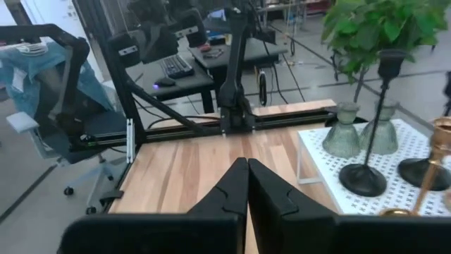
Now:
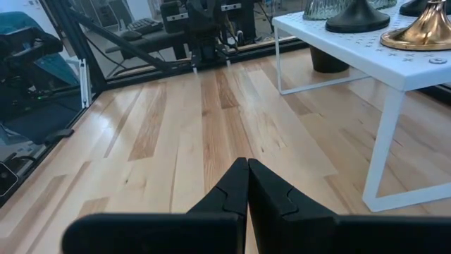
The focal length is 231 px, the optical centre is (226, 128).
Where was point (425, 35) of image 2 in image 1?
hidden
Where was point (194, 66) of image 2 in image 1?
[223, 132]
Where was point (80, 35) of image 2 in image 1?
[130, 99]
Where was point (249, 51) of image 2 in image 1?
[272, 120]
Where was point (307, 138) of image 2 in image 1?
hidden
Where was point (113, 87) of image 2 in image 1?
[151, 141]
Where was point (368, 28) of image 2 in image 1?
[369, 193]
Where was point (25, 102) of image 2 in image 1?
[77, 147]
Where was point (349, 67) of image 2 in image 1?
hidden
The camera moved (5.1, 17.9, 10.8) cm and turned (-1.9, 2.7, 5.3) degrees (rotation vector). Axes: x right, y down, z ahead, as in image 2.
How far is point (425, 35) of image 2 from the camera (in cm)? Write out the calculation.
Match in image 1: hidden, so can't triangulate
Depth ≈ 18.4 cm
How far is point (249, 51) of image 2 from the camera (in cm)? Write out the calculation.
Match in image 1: (272, 120)
Lens distortion: small
With the camera's turn undone = (272, 120) rotated by (1.9, -2.7, -5.3) degrees = (260, 109)
Shift in y = 109 − 51 = 58 px
Pixels from centre = 109 − 128 = -19 px
Depth = (focal length × move down − pixels from centre × move ahead) / shift = (231 × 17.9 − (-19) × 10.8) / 58 = (4134.9 − (-205.2)) / 58 = 4340.1 / 58 = 74.8 cm
